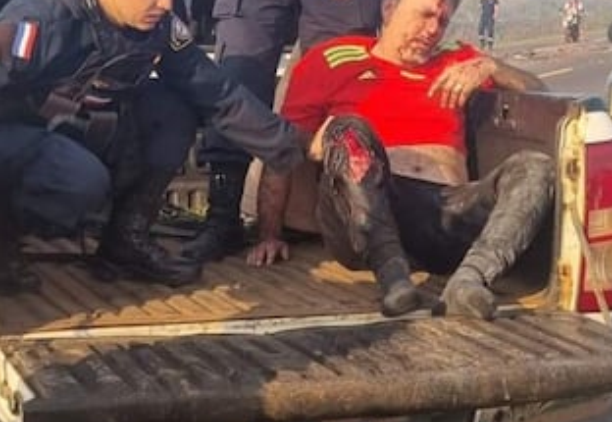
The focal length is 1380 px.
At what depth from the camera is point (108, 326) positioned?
4.00 m

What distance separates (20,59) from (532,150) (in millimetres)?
1738

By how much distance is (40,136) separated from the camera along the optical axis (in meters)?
4.37

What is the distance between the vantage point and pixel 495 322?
13.5 feet

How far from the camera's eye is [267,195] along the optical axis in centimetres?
508

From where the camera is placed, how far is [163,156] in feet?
15.7

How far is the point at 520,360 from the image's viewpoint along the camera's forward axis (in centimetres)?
366

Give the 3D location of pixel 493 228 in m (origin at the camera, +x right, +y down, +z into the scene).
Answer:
(0.59, 0.05, 4.38)

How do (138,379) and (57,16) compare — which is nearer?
(138,379)

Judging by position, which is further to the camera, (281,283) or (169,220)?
(169,220)

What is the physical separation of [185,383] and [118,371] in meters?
0.20

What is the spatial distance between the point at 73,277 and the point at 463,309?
4.69ft

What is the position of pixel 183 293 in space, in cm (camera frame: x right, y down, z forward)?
(-40, 27, 457)

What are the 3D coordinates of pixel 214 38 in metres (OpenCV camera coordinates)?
(-0.42, -0.79, 6.27)

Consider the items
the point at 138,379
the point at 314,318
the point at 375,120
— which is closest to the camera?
the point at 138,379

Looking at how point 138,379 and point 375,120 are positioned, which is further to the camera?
point 375,120

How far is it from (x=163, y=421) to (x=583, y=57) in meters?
29.7

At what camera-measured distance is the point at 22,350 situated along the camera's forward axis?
145 inches

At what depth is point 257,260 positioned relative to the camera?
16.5 ft

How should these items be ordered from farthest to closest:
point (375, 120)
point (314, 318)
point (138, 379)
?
point (375, 120) → point (314, 318) → point (138, 379)

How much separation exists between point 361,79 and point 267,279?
862mm

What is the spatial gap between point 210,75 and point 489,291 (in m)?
1.25

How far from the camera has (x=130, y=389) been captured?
3.34 metres
